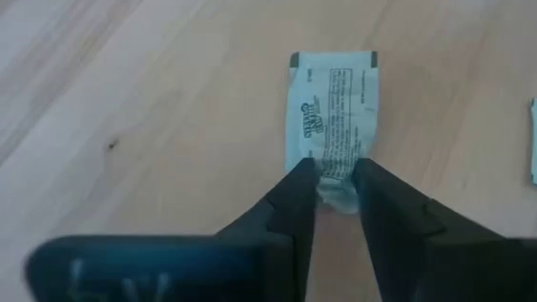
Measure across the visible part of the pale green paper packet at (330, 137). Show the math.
Physical size ≈ 5.6 cm
Edge pixels: (327, 202), (335, 53)
Size in the image = sqrt((335 - 327)^2 + (202 - 53)^2) = 149 px
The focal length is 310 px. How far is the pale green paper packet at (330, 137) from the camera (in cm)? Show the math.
Depth = focal length * physical size / size in the image = 310 * 5.6 / 149 = 11.7 cm
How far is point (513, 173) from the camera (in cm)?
11.1
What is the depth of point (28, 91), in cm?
11.6
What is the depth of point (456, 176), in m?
0.11
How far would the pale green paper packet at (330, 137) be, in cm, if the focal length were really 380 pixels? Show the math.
Depth = focal length * physical size / size in the image = 380 * 5.6 / 149 = 14.3 cm
